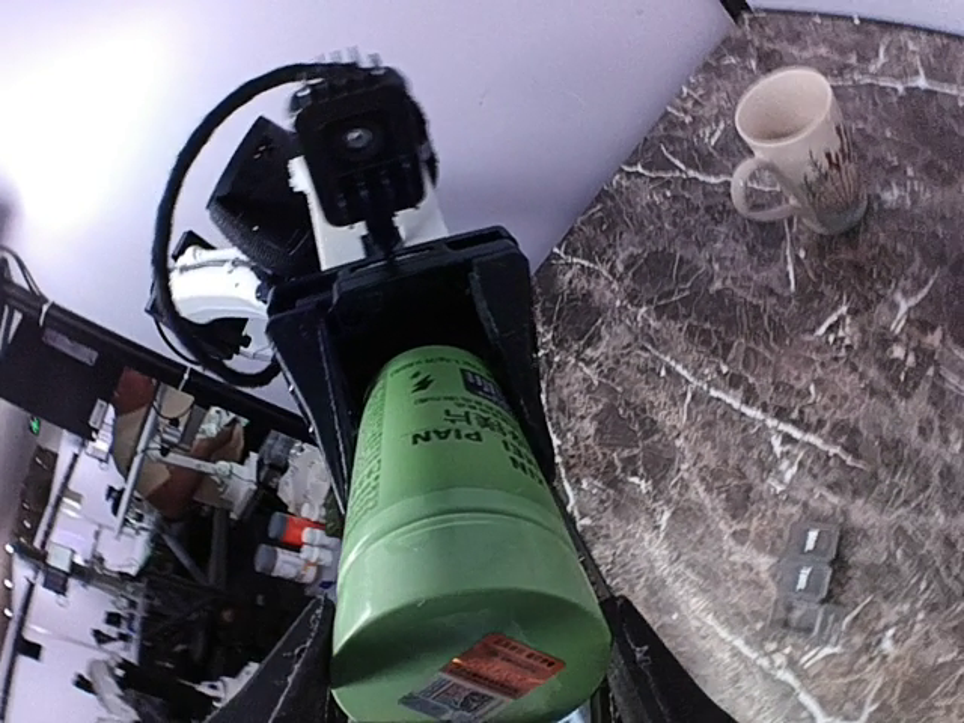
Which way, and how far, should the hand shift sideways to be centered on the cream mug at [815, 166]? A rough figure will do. Right: 28 cm.
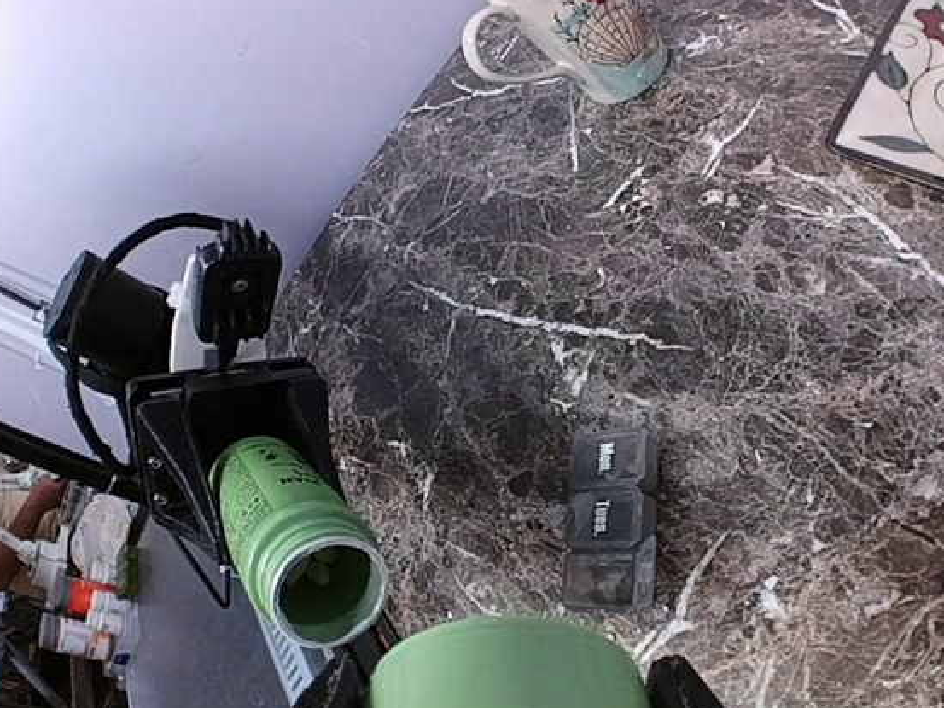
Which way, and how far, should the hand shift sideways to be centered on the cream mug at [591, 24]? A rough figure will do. Right: 6 cm.
